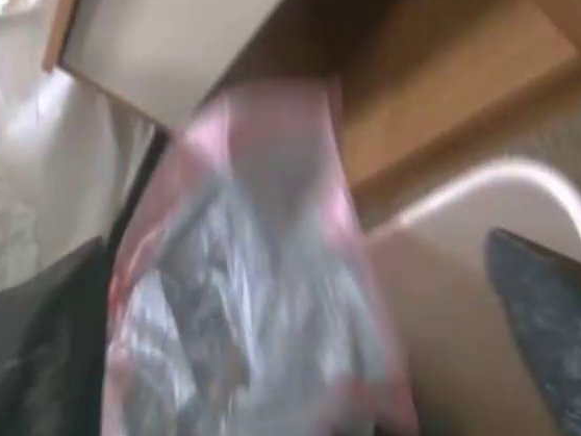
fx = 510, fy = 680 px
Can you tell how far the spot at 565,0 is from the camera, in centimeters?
41.6 centimeters
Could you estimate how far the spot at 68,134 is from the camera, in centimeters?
62.0 centimeters
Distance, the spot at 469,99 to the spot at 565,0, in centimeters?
14.4 centimeters
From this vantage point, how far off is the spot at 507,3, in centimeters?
54.4 centimeters
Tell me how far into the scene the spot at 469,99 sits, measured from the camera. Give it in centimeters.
55.3 centimeters
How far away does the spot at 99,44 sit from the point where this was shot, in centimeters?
52.7 centimeters
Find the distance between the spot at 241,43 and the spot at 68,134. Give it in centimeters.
27.1 centimeters
